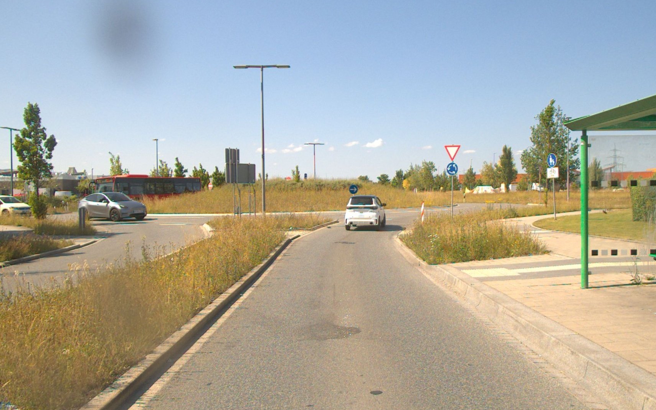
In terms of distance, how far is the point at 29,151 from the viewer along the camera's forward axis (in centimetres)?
3312

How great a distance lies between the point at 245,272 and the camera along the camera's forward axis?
481 inches

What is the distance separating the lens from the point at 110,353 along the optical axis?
5600mm

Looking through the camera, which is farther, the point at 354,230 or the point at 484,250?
the point at 354,230

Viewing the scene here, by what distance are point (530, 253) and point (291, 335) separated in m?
8.98

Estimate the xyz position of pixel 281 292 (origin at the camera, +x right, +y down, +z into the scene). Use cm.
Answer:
(-80, 142, 1061)

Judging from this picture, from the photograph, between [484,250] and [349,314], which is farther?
[484,250]

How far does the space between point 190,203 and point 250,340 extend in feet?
127

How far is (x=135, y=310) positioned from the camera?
7.26 meters

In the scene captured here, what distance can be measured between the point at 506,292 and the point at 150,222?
27820 millimetres

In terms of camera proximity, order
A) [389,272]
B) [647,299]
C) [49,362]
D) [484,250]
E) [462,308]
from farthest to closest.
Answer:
1. [484,250]
2. [389,272]
3. [462,308]
4. [647,299]
5. [49,362]

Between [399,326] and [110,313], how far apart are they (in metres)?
3.40

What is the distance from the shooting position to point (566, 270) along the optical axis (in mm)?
11303

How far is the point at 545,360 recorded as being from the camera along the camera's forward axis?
5.98m

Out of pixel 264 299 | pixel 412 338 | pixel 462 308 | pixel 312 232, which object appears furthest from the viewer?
pixel 312 232

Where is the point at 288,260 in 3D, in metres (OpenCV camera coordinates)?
(-1.02, 1.36, 16.05)

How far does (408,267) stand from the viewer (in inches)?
572

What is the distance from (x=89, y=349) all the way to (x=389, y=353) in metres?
2.89

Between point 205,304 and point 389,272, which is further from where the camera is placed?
point 389,272

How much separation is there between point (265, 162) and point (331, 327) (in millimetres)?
21392

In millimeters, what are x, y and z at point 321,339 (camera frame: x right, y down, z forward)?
(-69, 1452, 7036)

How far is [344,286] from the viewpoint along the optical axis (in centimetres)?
1147

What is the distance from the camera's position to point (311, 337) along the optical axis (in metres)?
7.09
